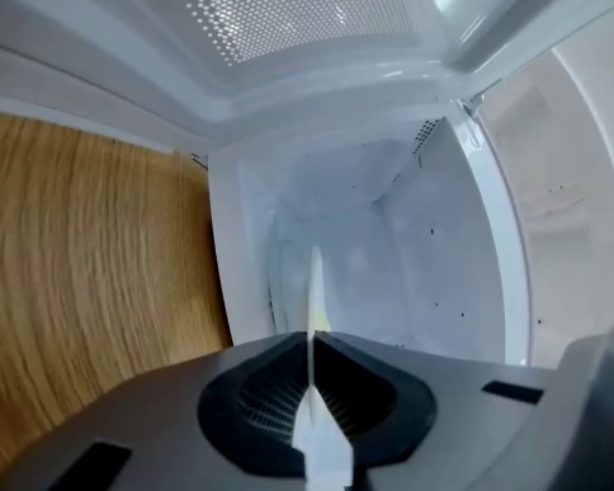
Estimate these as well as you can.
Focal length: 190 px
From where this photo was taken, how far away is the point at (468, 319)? Roughly 17.3 cm.
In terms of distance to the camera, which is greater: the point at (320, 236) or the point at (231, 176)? The point at (320, 236).
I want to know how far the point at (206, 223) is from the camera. Roughly 15.2 cm.
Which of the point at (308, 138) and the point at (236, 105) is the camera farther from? The point at (308, 138).
